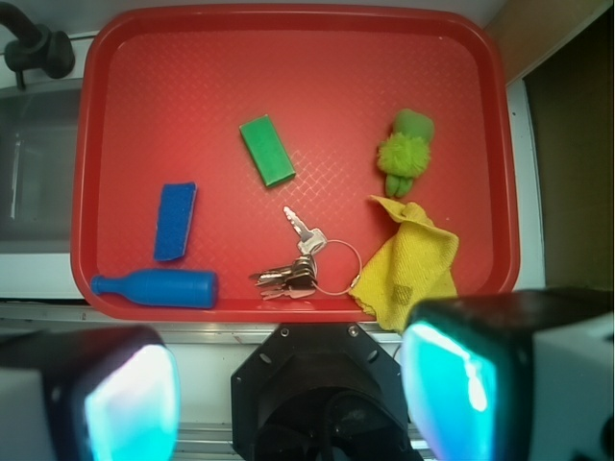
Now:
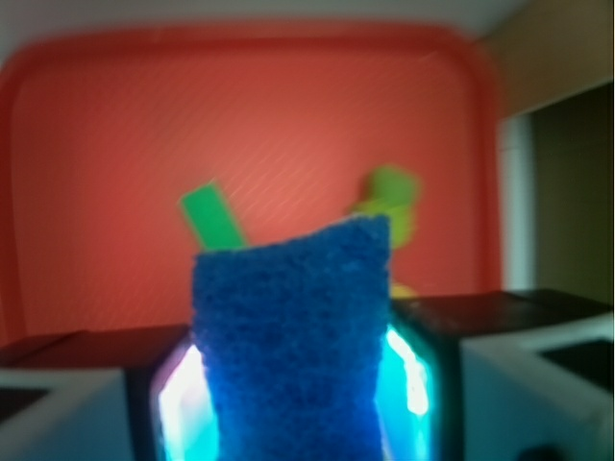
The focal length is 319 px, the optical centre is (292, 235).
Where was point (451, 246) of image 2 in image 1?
[463, 185]
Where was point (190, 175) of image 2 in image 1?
[250, 112]
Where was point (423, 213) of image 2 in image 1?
[438, 156]
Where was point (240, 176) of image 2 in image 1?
[290, 115]
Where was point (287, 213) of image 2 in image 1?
[326, 146]
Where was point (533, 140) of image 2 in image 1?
[533, 106]
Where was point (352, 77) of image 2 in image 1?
[382, 47]
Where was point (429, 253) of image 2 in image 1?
[443, 189]
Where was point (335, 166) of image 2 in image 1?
[366, 113]
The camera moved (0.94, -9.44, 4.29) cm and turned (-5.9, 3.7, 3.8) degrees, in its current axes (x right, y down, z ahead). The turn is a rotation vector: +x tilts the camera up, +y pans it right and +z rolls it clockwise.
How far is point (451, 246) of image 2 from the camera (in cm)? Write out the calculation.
In image 1: (463, 185)
Lens distortion: small
Without the rotation = (463, 185) rotated by (5.9, -3.7, -3.8) degrees = (436, 142)
Parallax in y = 142 - 246 = -104 px
Pixels from centre = 142 - 235 = -93 px
Depth = (focal length * move down - pixels from centre * move ahead) / parallax = (319 * (-9.44) - (-93) * 4.29) / (-104) = (-3011.36 - (-398.97)) / (-104) = -2612.39 / (-104) = 25.1 cm
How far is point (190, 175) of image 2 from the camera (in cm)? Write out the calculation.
In image 1: (250, 112)
Lens distortion: small
Without the rotation = (250, 112) rotated by (5.9, -3.7, -3.8) degrees = (217, 75)
Parallax in y = 75 - 175 = -100 px
Pixels from centre = 75 - 235 = -160 px
Depth = (focal length * move down - pixels from centre * move ahead) / parallax = (319 * (-9.44) - (-160) * 4.29) / (-100) = (-3011.36 - (-686.4)) / (-100) = -2324.96 / (-100) = 23.2 cm
